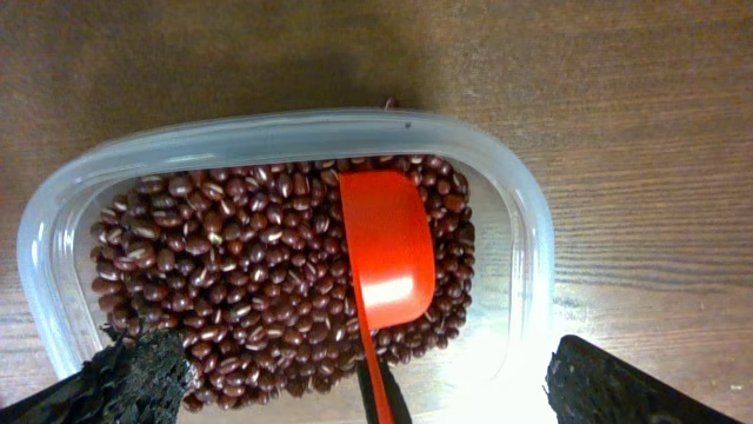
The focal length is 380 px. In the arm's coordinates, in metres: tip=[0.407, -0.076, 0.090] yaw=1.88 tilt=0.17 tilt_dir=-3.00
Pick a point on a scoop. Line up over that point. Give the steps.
Scoop: at (391, 249)
Where the gripper would land: (370, 289)
Gap right in the picture ≈ 0.006 m
Gap up in the picture ≈ 0.013 m
Picture right, in the arm's axes = (cos(yaw), sin(yaw)) = (cos(1.88), sin(1.88)) = (-0.304, 0.953)
Picture up, in the arm's axes = (-sin(yaw), cos(yaw)) = (-0.953, -0.304)
Move = gap right × picture right + gap up × picture up = 0.006 × (-0.304, 0.953) + 0.013 × (-0.953, -0.304) = (-0.014, 0.002) m
New position = tip + move = (0.407, -0.076) + (-0.014, 0.002) = (0.393, -0.074) m
Length of the move = √((-0.014)² + 0.002²) = 0.014 m
Lined up before the move (within 0.02 m)? 0.014 < 0.02, so yes
